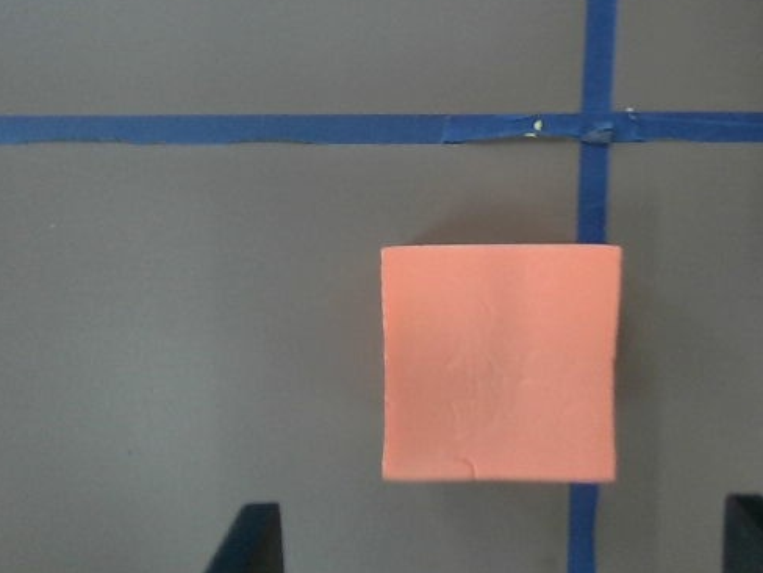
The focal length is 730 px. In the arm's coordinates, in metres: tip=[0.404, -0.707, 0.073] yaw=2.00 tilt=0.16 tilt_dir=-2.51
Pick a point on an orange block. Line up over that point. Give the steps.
Orange block: at (501, 331)
Where the gripper would land: (495, 488)
Offset right in the picture ≈ 0.002 m
Offset up in the picture ≈ 0.040 m
Picture right, in the arm's axes = (cos(yaw), sin(yaw)) = (cos(2.00), sin(2.00)) = (-0.416, 0.909)
Picture up, in the arm's axes = (-sin(yaw), cos(yaw)) = (-0.909, -0.416)
Move = offset right × picture right + offset up × picture up = 0.002 × (-0.416, 0.909) + 0.040 × (-0.909, -0.416) = (-0.037, -0.015) m
New position = tip + move = (0.404, -0.707) + (-0.037, -0.015) = (0.367, -0.722) m
Distance to move = √((-0.037)² + (-0.015)²) = 0.040 m
Lined up to begin with (within 0.02 m)? 0.040 ≥ 0.02, so no
